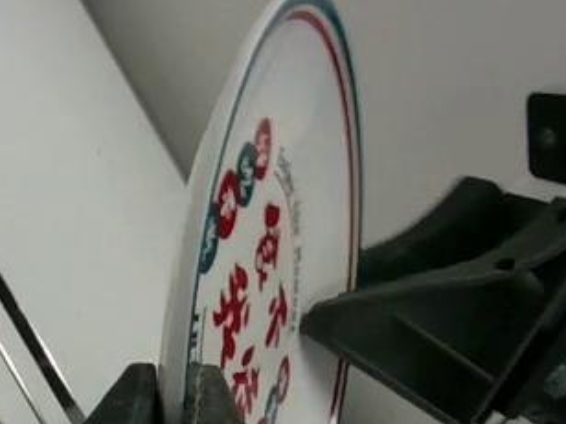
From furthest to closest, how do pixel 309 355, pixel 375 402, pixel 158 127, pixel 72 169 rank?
pixel 158 127 → pixel 375 402 → pixel 72 169 → pixel 309 355

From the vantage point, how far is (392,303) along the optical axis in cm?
26.1

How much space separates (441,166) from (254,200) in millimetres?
612

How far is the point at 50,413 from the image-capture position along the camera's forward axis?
1.715 ft

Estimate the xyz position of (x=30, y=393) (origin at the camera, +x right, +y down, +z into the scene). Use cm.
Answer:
(-18.9, 13.6, 51.1)

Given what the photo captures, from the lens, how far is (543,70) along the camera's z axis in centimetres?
71.7

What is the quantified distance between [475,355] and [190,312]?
0.175 m

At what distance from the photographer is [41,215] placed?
620mm

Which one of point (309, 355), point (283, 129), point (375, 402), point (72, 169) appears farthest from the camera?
point (375, 402)

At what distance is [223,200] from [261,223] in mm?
35

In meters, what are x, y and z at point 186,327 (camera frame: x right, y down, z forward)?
(-0.017, 0.021, 0.127)

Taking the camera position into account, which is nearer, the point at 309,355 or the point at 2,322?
the point at 309,355

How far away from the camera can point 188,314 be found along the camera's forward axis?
0.420 ft

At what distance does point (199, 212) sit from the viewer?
0.134 meters

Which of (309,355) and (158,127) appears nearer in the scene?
(309,355)

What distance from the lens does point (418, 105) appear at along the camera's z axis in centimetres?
77.5

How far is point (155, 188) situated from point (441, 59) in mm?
318

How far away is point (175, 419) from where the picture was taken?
0.355ft

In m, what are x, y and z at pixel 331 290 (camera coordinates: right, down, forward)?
(0.017, 0.029, 0.260)

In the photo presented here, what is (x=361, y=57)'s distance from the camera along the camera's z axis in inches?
31.18

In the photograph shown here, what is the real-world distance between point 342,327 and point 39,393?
0.352 metres

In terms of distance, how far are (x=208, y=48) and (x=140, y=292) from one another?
0.338m
